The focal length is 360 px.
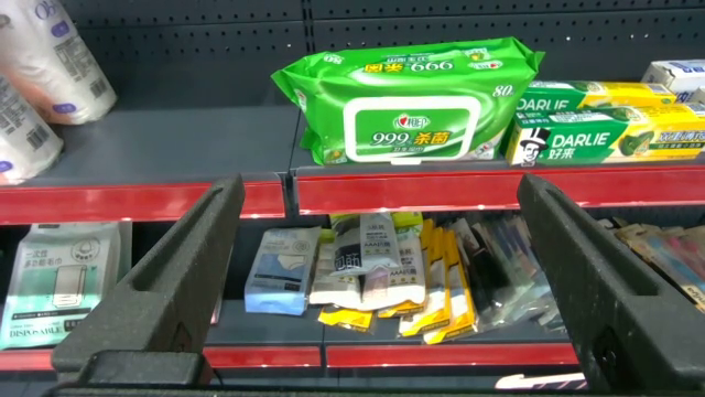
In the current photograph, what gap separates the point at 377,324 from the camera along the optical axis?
73.4cm

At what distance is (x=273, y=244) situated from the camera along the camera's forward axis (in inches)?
30.19

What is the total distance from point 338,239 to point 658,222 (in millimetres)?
761

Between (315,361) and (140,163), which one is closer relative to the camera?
(140,163)

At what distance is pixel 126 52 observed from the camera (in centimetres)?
57.1

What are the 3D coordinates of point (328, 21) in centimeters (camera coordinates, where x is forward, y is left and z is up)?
(55.6, 3.4, 27.7)

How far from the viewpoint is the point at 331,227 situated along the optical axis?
82.4 centimetres

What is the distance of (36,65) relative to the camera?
39.9cm

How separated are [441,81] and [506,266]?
614 millimetres

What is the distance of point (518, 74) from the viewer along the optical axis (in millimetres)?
315

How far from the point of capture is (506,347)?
74.7cm

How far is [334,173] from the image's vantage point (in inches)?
14.68

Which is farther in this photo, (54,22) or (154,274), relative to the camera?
(54,22)

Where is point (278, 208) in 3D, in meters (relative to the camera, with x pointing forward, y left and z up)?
(0.384, 0.077, -0.010)

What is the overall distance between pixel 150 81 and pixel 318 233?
16.92 inches

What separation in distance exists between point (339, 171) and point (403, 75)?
0.379 feet

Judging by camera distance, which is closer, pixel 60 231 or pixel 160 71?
pixel 160 71
